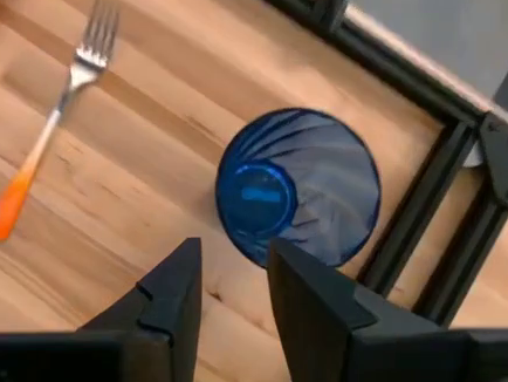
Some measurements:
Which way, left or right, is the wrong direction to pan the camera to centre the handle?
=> right
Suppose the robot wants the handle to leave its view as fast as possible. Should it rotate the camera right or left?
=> right
